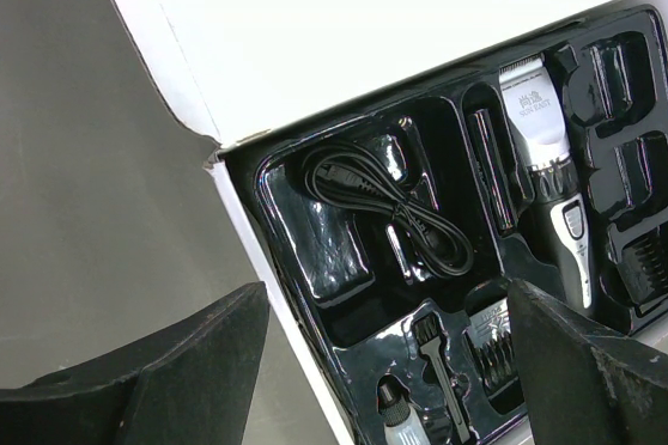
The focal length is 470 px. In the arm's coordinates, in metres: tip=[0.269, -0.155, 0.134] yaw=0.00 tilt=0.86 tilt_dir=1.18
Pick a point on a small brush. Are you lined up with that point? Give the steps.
Small brush: pixel (426, 329)
Going straight down, the gripper lands at: (304, 253)
Gap right in the image ~ 0.053 m
Gap up in the image ~ -0.037 m
Image right, in the arm's axes = (cos(yaw), sin(yaw)) = (cos(0.00), sin(0.00)) = (1.000, 0.000)
Image up, in the arm's axes = (-sin(yaw), cos(yaw)) = (0.000, 1.000)
Move = gap right * image right + gap up * image up = 0.053 * (1.000, 0.000) + (-0.037) * (0.000, 1.000) = (0.053, -0.037) m
Goal = tip + move = (0.269, -0.155) + (0.053, -0.037) = (0.322, -0.192) m
Length of the move = sqrt(0.053**2 + (-0.037)**2) = 0.065 m
Lined up (within 0.02 m)? 0.065 >= 0.02, so no
